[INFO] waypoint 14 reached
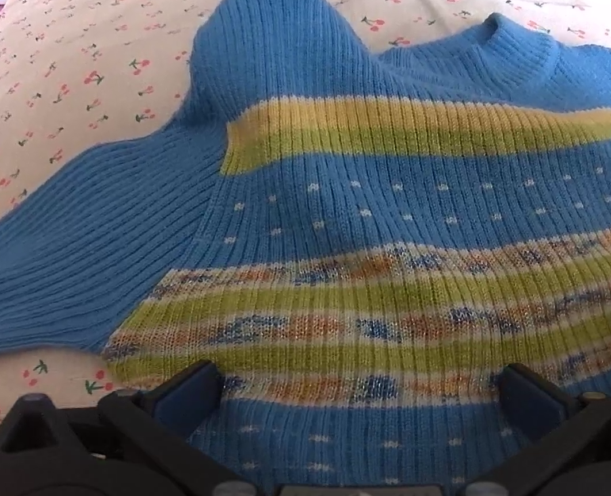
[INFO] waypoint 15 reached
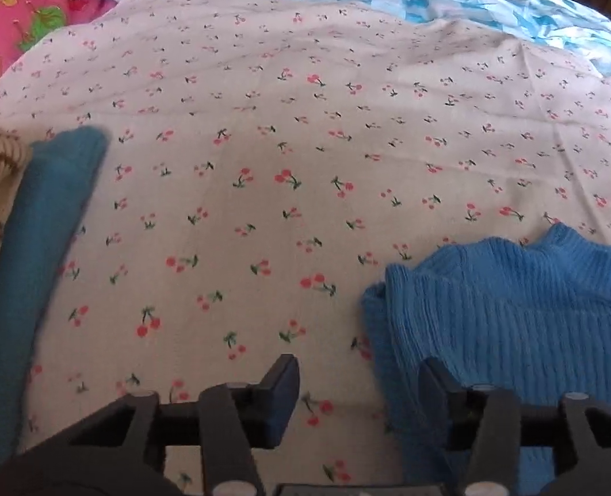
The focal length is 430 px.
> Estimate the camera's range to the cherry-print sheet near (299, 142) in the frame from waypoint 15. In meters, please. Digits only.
0.313
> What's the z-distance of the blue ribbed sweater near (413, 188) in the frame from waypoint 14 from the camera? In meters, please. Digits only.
0.170
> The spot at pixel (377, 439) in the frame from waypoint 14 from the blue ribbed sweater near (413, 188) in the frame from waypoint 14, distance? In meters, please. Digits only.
0.099
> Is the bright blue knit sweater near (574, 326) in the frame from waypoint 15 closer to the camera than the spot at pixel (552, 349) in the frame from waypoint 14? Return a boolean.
false
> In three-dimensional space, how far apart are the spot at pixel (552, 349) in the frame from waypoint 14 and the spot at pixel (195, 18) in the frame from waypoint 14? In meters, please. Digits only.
0.322
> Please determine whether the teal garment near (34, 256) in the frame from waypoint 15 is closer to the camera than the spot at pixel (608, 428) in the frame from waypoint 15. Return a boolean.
false
